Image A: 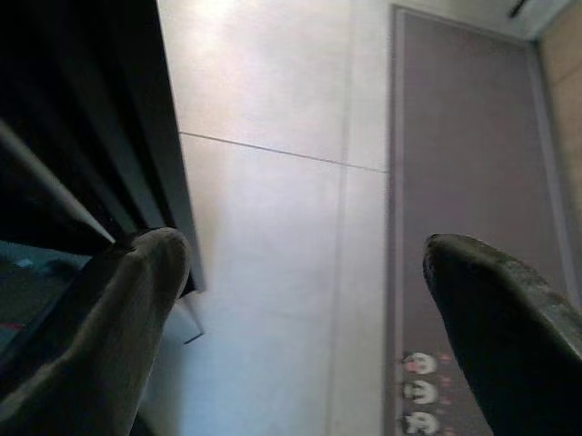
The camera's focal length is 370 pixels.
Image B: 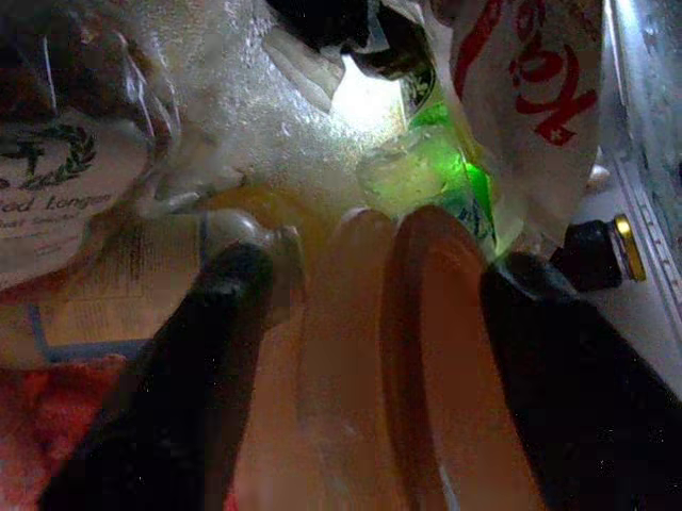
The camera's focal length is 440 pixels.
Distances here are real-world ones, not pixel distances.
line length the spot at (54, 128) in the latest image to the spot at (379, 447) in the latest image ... 108 mm
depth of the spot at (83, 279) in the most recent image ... 185 mm
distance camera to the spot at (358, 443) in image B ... 81 mm
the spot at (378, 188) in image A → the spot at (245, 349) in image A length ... 428 mm
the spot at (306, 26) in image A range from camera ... 910 mm
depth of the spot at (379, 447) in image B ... 79 mm
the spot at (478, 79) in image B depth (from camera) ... 167 mm
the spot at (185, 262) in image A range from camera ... 102 mm
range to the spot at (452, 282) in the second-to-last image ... 86 mm
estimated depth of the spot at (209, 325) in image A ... 647 mm
